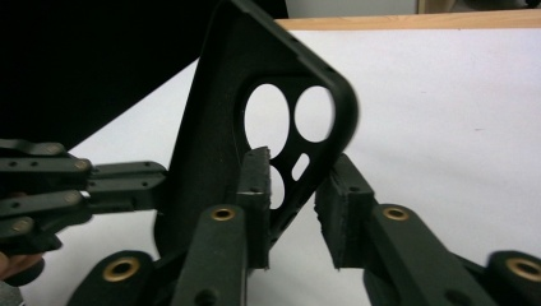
In the depth comparison of the cutouts at pixel (268, 120) and point (290, 92), the closer one is point (290, 92).
The straight-line distance between point (370, 134) and the cutouts at pixel (268, 120) is 0.117 m.
A string stretched from point (377, 54) to point (505, 124) would measure 0.178 m.
Of point (179, 84) and point (60, 236), the one in front from the camera's view is point (60, 236).
Depth comparison of point (505, 124) and point (377, 54): the farther is point (377, 54).
From the lens, point (125, 237) is about 0.255 m away.
Point (370, 134) has a depth from the camera of 0.256 m.
In the real scene, point (125, 237) and point (179, 84) are separated by 0.293 m, point to point.
